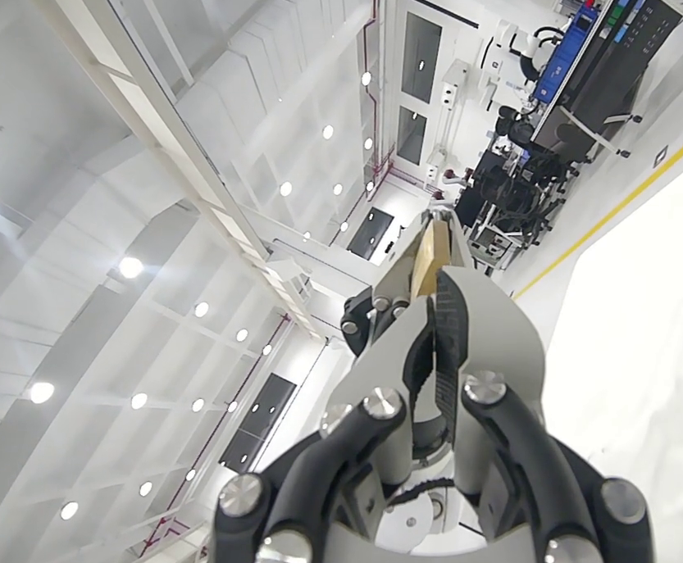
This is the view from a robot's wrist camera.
> Is pixel (x=411, y=73) in excess of 9.8 meters from the lens?
Nope
> Is pixel (x=179, y=340) in excess of 10 meters from the lens?
Nope
> Is pixel (x=17, y=65) in excess of 2 meters from the lens?
Yep
> Is pixel (x=399, y=458) in excess of 0.1 meters from the lens?
Nope
> Is pixel (x=46, y=111) in excess of 2 meters from the lens?
Yep
> Is pixel (x=672, y=82) in excess of 1.1 meters from the lens?
Yep
